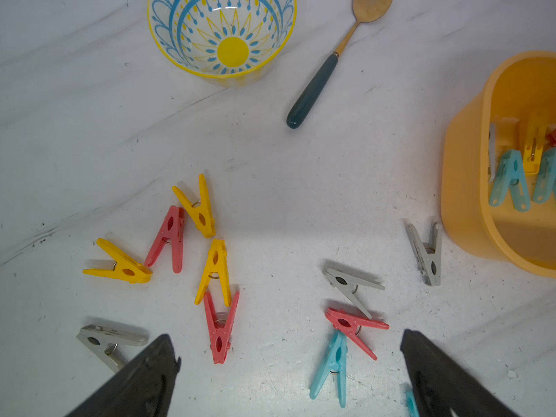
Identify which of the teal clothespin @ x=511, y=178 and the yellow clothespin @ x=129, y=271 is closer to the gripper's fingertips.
The yellow clothespin.

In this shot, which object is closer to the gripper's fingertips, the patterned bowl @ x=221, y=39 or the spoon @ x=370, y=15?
The patterned bowl.

